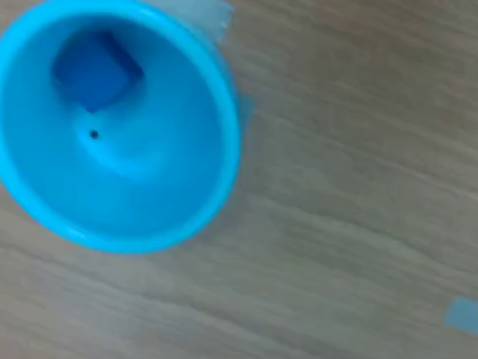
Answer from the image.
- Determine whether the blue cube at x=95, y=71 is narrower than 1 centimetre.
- no
